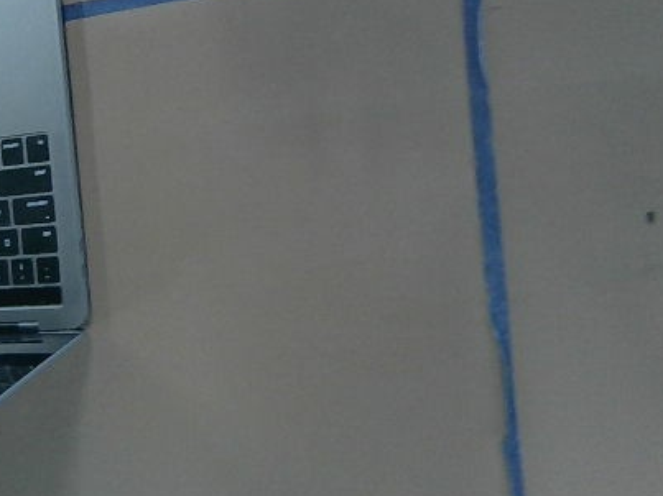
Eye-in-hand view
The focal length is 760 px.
I need to know: is the spot at pixel [632, 0] nearer the camera than the spot at pixel [56, 306] is?
=> yes
How far off is the spot at pixel [313, 271] from whoever took this picture?
=> Maybe 0.413 meters.
the depth at the spot at pixel [481, 260]?
=> Somewhere near 0.388 meters.
I want to know how far the spot at pixel [74, 491] is from the camera.
=> Depth: 0.467 meters.
Roughly how far is the spot at pixel [56, 306] from the spot at pixel [632, 0] in the actual scene?
=> Approximately 0.353 meters.
Find the distance between the spot at pixel [245, 319] and the camera.
=> Roughly 0.426 meters from the viewpoint.
Is the spot at pixel [545, 202] more than 0.52 meters from where the picture was taken?
=> no
Could you work out the distance between the spot at pixel [74, 491] and the spot at pixel [545, 202]?
=> Close to 0.324 meters.
